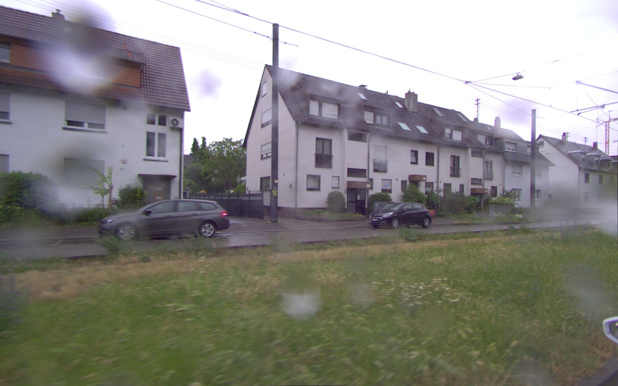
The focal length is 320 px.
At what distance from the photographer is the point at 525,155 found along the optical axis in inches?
1539

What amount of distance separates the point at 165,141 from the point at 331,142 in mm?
11906

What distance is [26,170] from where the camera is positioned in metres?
15.6

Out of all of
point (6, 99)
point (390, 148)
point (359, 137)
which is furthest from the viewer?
point (390, 148)

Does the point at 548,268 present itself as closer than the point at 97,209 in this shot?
Yes

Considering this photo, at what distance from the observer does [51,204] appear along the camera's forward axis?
1397cm

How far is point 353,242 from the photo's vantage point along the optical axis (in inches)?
395

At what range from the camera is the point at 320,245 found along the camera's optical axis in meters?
9.42

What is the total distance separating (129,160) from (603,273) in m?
19.8

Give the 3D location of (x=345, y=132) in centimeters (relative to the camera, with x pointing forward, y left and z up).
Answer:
(2478, -268, 475)

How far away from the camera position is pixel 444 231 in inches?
518

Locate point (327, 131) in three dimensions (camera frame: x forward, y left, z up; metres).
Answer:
(24.56, -1.27, 4.74)

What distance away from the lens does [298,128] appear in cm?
2326

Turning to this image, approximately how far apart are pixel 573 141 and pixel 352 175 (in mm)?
53588

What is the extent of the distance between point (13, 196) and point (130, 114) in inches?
263

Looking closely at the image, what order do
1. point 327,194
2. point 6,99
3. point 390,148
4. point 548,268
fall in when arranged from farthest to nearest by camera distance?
point 390,148 → point 327,194 → point 6,99 → point 548,268

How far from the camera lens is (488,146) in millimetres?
35220

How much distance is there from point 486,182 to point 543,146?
2256cm

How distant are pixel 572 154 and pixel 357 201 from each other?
138 ft

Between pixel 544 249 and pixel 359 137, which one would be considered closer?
pixel 544 249

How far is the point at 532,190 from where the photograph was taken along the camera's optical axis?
4050 cm

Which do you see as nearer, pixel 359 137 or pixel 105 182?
pixel 105 182

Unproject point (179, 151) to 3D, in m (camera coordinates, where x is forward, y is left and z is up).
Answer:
(18.96, 7.91, 2.54)
